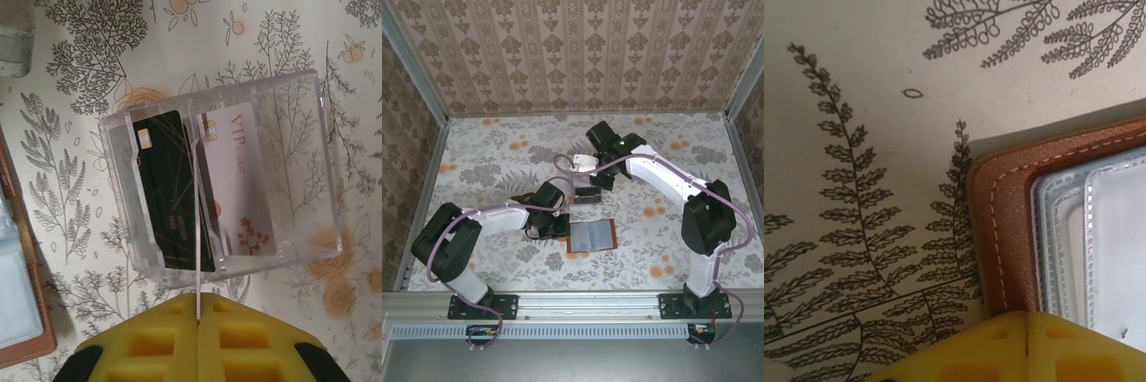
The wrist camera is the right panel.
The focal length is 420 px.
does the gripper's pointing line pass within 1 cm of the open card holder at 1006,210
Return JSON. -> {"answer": false}
